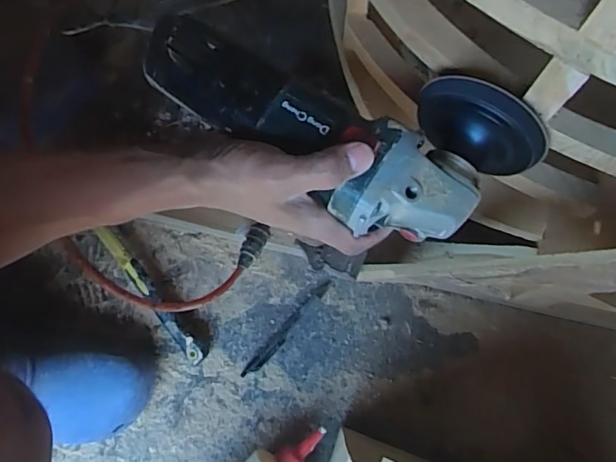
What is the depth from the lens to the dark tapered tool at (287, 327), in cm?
60.3
